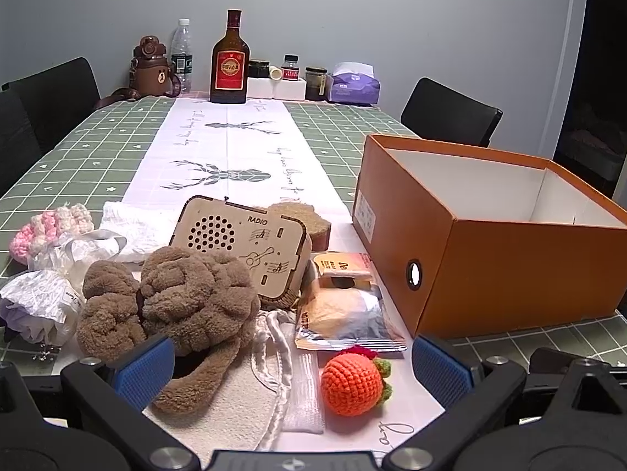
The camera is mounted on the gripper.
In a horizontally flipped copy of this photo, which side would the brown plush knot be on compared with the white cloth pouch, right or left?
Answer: Right
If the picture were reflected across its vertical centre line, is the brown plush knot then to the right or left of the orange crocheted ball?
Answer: Right
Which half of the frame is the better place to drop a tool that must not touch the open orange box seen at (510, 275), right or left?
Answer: Left
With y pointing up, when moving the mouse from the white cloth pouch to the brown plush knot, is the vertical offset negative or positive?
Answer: Positive
